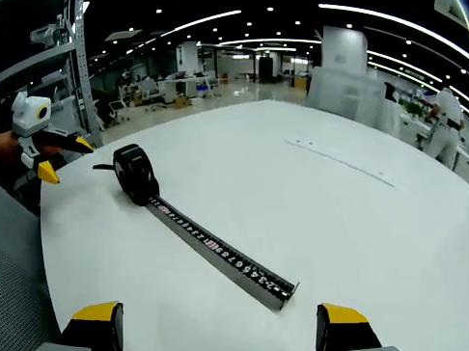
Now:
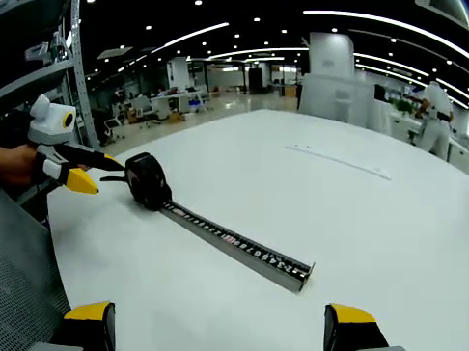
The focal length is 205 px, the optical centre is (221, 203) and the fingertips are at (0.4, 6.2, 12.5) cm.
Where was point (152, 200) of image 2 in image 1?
[139, 194]
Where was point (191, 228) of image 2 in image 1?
[174, 228]
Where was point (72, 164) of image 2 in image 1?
[43, 157]
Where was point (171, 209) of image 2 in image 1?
[157, 205]
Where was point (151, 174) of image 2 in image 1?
[138, 167]
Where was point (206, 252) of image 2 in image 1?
[189, 255]
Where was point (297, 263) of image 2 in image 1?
[280, 280]
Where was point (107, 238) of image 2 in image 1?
[93, 231]
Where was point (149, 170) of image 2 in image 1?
[135, 163]
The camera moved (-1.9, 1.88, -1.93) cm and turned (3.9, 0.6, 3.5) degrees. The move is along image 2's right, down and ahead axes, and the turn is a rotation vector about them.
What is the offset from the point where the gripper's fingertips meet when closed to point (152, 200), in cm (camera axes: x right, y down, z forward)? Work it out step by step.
Match in image 1: (139, 194)
Lens distortion: too large to triangulate
Depth by eye ≈ 31.7 cm
Right of the camera ≈ -11.0 cm
Down from the camera ≈ -0.5 cm
From the fingertips = (right, down, depth) - fingertips = (-11.0, -0.5, 31.7) - (0.4, 6.2, 12.5) = (-11.4, -6.7, 19.2) cm
Would the fingertips close on that exact spot? no
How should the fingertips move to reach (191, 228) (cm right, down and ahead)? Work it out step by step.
Match in image 1: (174, 228)
Lens distortion: small
Without the rotation = (174, 228) rotated by (-3.9, -0.6, -3.5) degrees = (173, 245)
Disparity in x = 173 - 191 = -18 px
Pixels from centre = 173 - 221 = -48 px
Depth = (focal length * move right - pixels from centre * move ahead) / disparity = (205 * (-1.9) - (-48) * (-1.93)) / (-18) = (-389.5 - 92.64) / (-18) = -482.14 / (-18) = 26.8 cm
Right of the camera = (x - centre x) * depth / focal length = (191 - 221) * 26.8 / 205 = -3.9 cm
Down from the camera = (y - centre y) * depth / focal length = (228 - 203) * 26.8 / 205 = 3.3 cm
From the fingertips = (right, down, depth) - fingertips = (-3.9, 3.3, 26.8) - (0.4, 6.2, 12.5) = (-4.3, -2.9, 14.3) cm
Would the fingertips close on that exact spot? no
